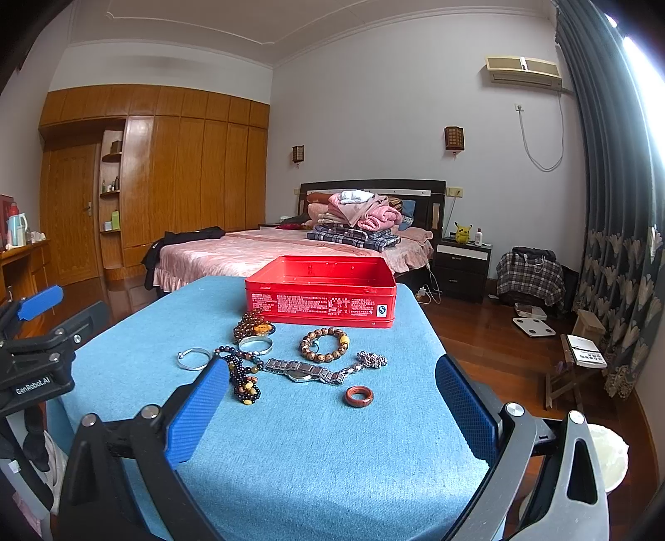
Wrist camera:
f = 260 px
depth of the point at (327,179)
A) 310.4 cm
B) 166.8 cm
A
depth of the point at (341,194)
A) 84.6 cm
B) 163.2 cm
B
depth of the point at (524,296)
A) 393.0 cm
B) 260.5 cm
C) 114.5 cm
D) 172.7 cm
D
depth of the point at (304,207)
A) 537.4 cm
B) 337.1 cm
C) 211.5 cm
B
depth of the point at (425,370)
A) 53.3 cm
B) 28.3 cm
B
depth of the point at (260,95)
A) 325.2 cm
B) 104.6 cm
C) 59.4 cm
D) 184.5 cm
A
